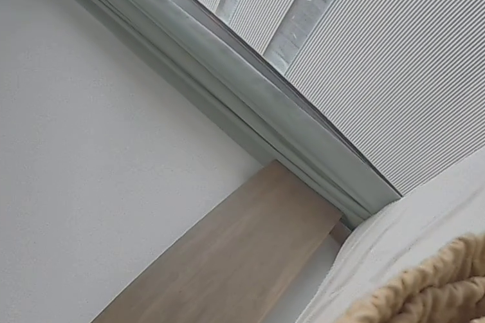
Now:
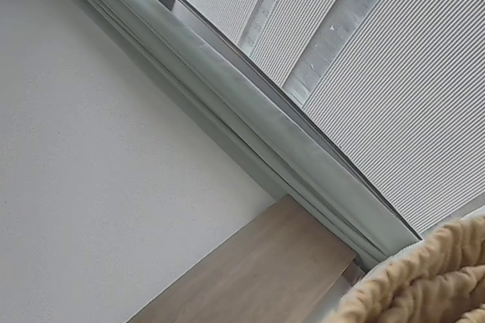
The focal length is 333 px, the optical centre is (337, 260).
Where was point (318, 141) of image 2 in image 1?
[302, 107]
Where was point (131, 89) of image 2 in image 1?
[119, 65]
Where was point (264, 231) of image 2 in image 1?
[255, 194]
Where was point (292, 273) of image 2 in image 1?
[283, 232]
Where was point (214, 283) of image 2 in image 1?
[211, 243]
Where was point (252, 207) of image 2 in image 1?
[241, 172]
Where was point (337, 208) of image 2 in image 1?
[323, 170]
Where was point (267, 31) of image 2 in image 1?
[243, 2]
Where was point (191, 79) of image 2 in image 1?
[178, 53]
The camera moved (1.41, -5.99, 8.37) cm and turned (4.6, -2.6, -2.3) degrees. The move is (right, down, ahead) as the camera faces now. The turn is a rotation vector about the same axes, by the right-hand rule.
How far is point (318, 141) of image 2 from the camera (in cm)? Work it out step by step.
Same point in image 1: (302, 107)
Lens distortion: too large to triangulate
Estimated depth ~ 120.1 cm
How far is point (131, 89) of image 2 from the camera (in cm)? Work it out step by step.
Same point in image 1: (119, 65)
Lens distortion: too large to triangulate
Estimated depth ~ 121.4 cm
